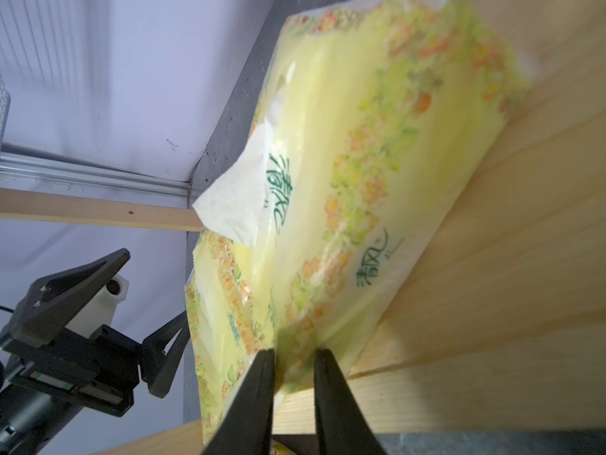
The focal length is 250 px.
The point at (24, 167) is it farther from camera than the point at (26, 62)? Format: JSON
=> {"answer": true}
What's the difference between how far the point at (142, 181) is and how far the point at (537, 129) is from the camera? Answer in cm. Round it. Format: JSON
=> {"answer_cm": 49}
In terms of distance from the camera, does the point at (55, 24) exceed the point at (290, 126)? Format: JSON
=> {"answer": true}
Less than 60 cm between the lens and the point at (60, 24)? Format: JSON
=> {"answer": true}
How far would I have to move to get from the point at (55, 24) to the point at (142, 181) in a straight line? Answer in cm. Round it. Format: JSON
=> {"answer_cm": 30}
